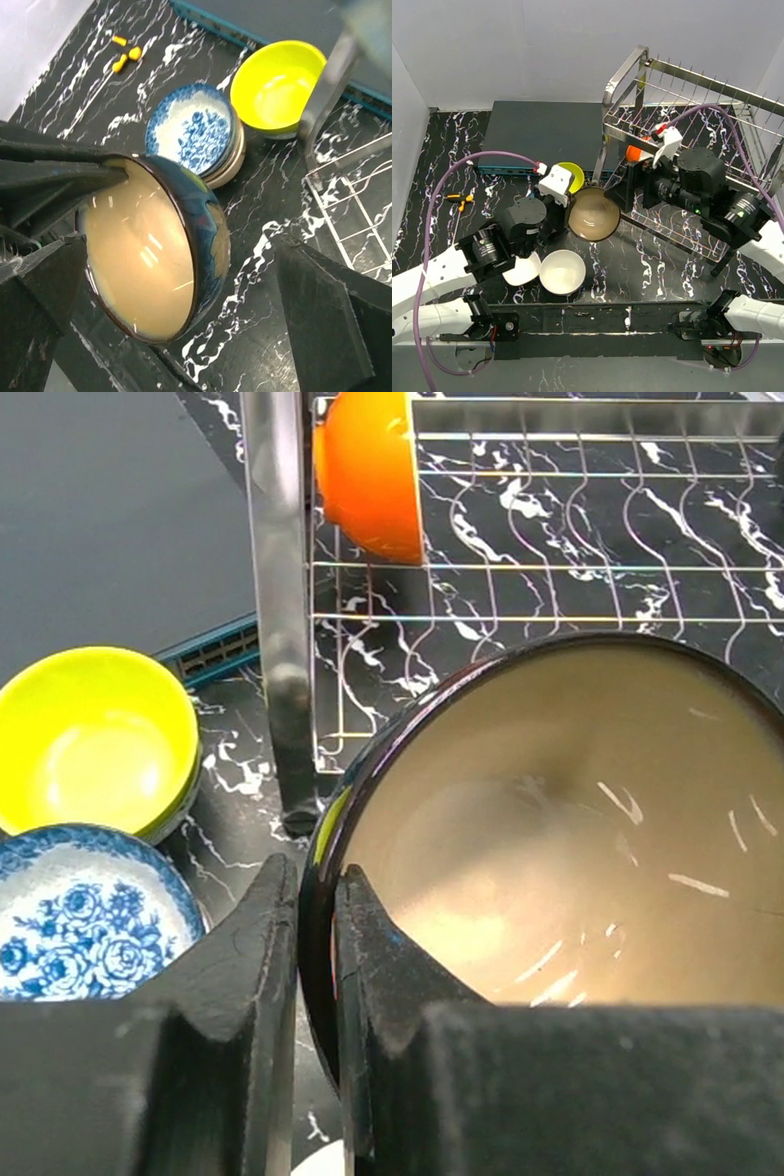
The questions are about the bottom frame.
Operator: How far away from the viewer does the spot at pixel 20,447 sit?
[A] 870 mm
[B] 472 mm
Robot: [B] 472 mm
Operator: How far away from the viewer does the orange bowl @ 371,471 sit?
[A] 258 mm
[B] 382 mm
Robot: [B] 382 mm
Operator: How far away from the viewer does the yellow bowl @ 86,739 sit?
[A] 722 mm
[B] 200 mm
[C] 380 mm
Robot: [C] 380 mm
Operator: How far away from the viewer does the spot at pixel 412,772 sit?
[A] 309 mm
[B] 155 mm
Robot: [B] 155 mm
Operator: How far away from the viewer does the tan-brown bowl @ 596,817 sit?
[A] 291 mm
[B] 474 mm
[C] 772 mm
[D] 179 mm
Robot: [D] 179 mm
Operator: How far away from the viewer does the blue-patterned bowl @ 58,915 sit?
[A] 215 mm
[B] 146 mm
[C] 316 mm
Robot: [C] 316 mm
